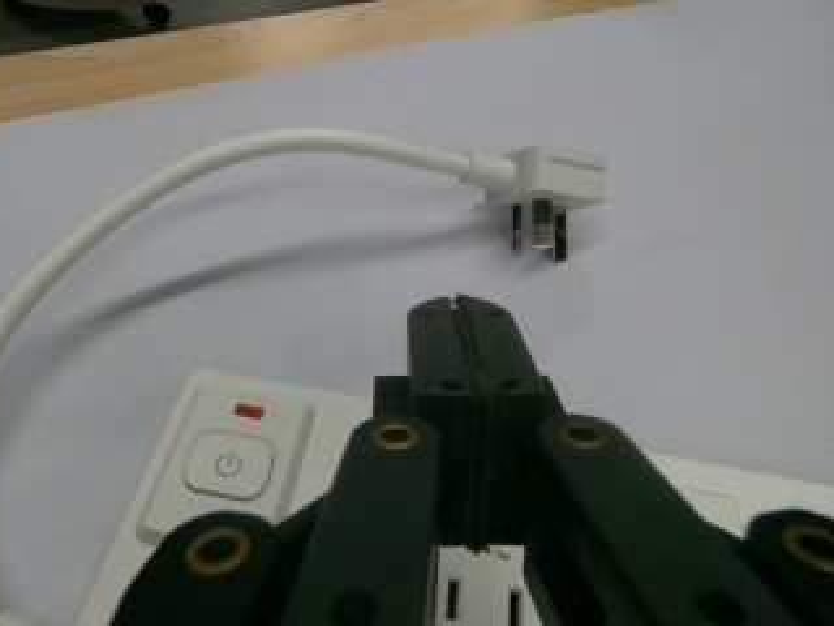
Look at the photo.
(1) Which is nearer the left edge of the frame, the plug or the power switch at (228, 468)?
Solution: the power switch
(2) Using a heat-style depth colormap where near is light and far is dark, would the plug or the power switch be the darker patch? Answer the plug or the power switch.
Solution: the plug
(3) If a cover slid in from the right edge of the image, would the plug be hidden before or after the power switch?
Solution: before
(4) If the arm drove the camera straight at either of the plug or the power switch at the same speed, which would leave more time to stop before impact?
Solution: the plug
